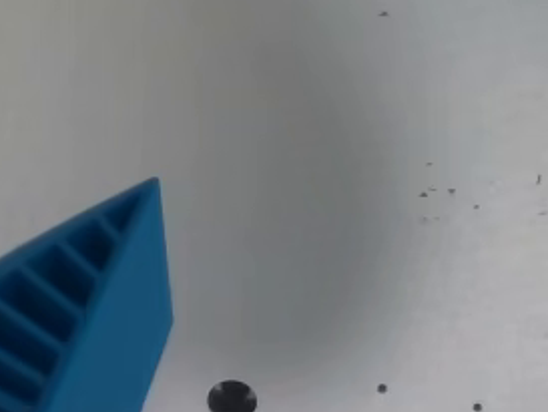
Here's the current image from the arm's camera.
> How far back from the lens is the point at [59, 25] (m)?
0.393m
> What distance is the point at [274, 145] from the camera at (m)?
0.404m
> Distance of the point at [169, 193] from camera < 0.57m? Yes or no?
Yes
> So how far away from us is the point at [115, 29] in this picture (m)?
0.392m
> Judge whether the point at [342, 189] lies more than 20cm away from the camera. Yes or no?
Yes
